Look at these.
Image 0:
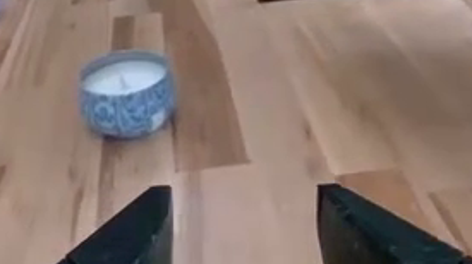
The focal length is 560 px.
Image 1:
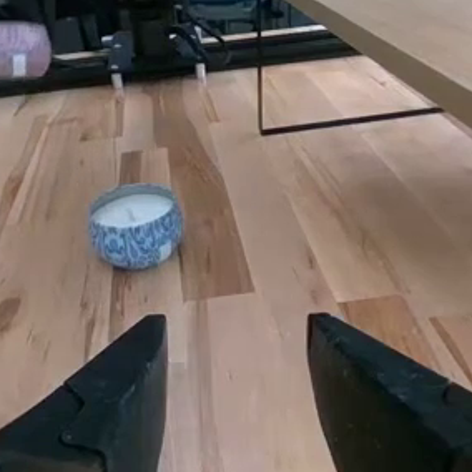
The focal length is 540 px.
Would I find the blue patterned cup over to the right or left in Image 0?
left
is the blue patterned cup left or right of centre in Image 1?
left
